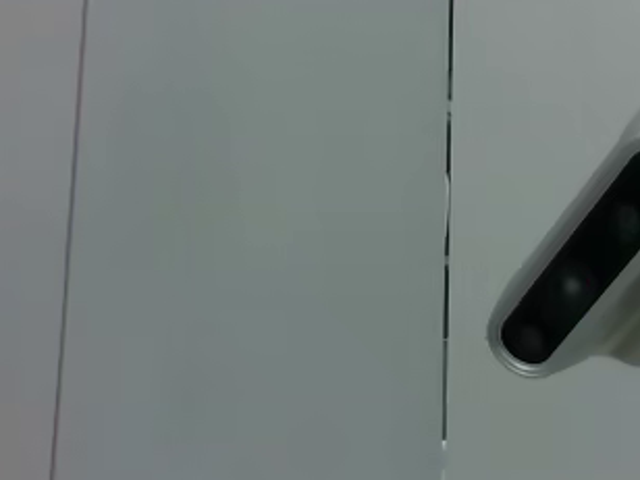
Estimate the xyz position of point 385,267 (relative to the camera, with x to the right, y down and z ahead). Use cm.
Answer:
(4.2, 1.7, 81.0)

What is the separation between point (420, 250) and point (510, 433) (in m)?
0.136

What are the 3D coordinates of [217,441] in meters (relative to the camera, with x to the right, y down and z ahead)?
(-0.054, 0.105, 0.659)

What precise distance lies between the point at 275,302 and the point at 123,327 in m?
0.127

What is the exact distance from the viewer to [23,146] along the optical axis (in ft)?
1.810

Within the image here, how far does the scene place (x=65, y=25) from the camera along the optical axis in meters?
0.576

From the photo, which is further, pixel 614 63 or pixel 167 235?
pixel 614 63

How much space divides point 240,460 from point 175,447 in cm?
5.4

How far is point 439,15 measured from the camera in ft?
2.876

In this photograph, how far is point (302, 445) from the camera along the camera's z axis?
72.5cm

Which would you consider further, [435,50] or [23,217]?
[435,50]

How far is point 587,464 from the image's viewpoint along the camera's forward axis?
825mm

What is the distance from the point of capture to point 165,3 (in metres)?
0.638

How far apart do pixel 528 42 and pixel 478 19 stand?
0.041m

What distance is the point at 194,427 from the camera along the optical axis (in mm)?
645

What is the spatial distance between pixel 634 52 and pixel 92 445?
459mm

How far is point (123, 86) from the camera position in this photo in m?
0.608

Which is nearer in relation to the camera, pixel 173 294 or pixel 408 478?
pixel 173 294

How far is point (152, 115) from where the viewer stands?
62.5cm

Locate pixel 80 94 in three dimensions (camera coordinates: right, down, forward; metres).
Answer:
(-0.111, -0.068, 0.583)

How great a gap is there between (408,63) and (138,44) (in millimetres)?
267
